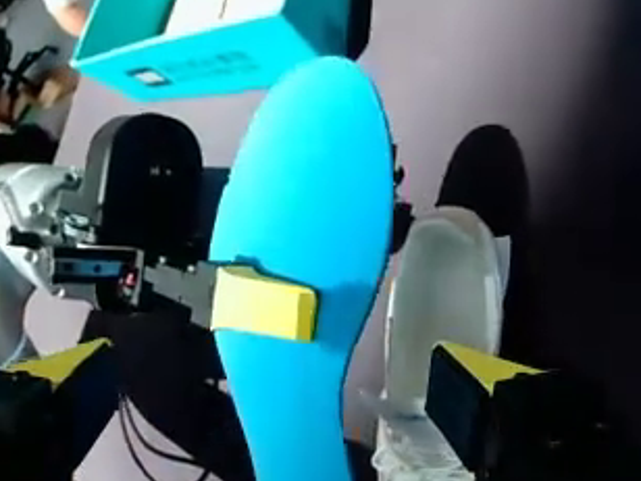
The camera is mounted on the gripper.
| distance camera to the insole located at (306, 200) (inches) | 7 |
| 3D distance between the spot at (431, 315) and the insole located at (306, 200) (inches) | 7 |
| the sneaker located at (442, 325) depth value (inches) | 13 |
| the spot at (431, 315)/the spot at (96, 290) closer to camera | spot at (96, 290) |
